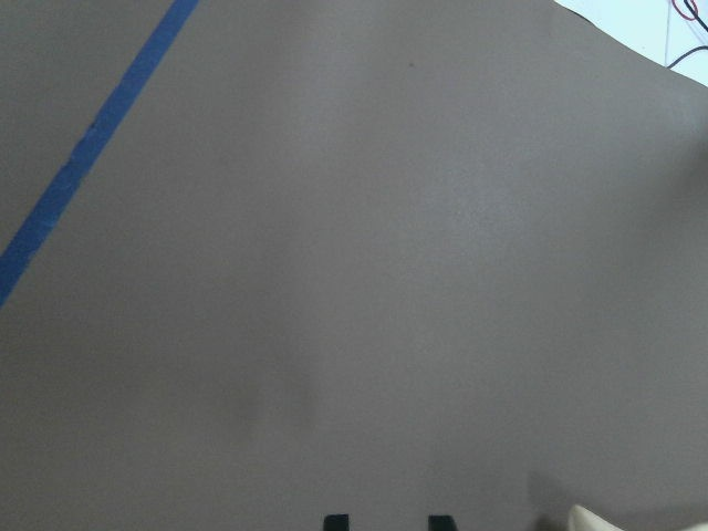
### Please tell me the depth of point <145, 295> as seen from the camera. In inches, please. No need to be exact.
approximately 8 in

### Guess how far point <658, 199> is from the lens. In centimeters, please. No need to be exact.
approximately 33 cm

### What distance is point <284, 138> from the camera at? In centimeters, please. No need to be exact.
approximately 25 cm

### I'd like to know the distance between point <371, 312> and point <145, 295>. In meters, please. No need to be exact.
approximately 0.10 m

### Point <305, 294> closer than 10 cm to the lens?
no

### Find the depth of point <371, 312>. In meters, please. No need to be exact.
approximately 0.24 m

